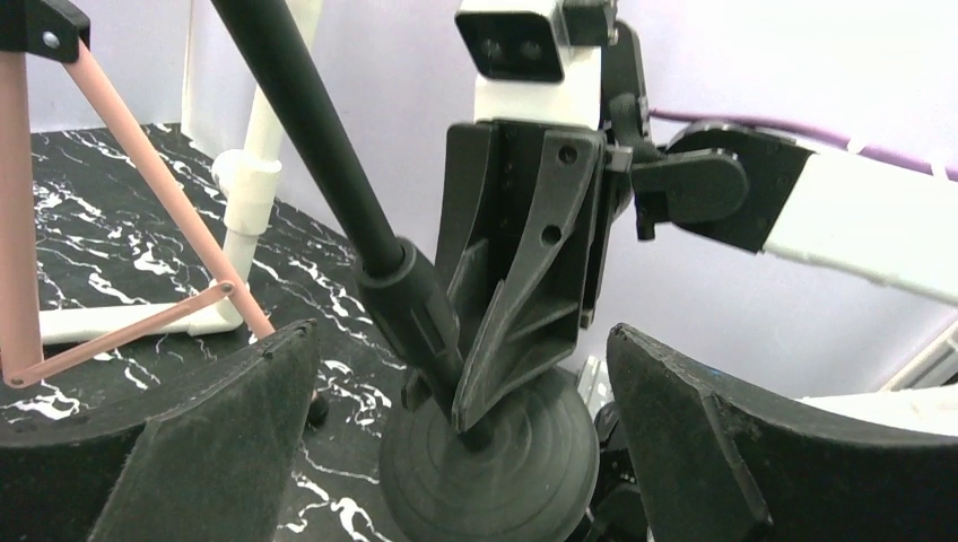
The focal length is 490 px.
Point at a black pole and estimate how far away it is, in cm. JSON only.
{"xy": [270, 38], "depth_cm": 8.7}
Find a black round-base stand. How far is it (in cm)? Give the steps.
Position in the image: (501, 494)
Opposite edges: (385, 497), (598, 444)
Span in the image = √((598 − 385)² + (497 − 444)²) = 219 px
Real span ≈ 10.2 cm
Distance from the camera = focal length × real span ÷ span in the image = 490 × 10.2 ÷ 219 = 22.8 cm
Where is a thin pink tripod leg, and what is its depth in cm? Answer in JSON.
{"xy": [25, 315], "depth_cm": 29.1}
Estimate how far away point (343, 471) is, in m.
0.389
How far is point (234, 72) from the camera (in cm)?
71.6
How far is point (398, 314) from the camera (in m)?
0.139
